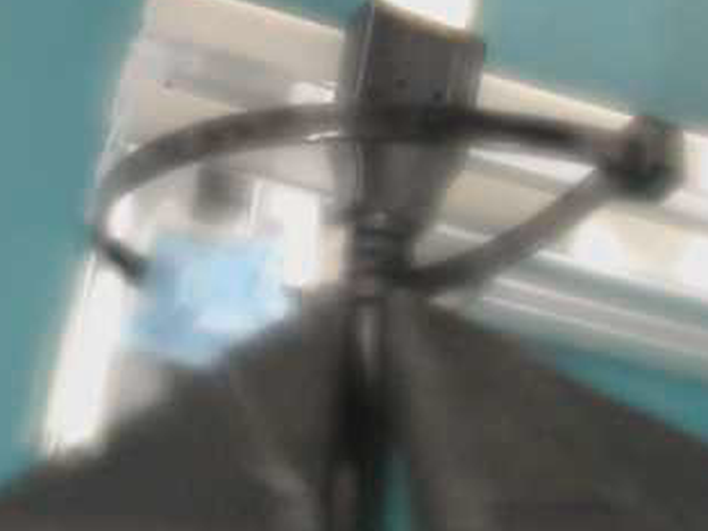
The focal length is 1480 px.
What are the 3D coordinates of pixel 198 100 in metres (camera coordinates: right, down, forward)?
(-0.021, -0.023, 0.203)

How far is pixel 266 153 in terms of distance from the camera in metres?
0.199

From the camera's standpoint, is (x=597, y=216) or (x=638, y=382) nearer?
(x=597, y=216)

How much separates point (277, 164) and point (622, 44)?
9.4cm

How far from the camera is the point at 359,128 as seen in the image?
16.4 centimetres

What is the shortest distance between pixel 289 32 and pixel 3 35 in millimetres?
48

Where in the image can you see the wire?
(411, 64)

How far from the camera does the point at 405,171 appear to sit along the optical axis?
0.541 ft

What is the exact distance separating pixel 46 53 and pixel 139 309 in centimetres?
6.4

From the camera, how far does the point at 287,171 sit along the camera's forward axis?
19.9 cm

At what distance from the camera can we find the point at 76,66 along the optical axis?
0.229m

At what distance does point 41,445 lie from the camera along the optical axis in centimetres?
20.5

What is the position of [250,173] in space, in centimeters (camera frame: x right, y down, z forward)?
(-1.4, -1.2, 19.8)

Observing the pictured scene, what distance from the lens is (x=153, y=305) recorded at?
0.183 meters

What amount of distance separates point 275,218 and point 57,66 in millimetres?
54

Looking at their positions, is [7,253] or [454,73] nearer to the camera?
[454,73]

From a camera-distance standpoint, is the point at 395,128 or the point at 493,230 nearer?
the point at 395,128

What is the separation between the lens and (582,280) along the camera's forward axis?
0.217m
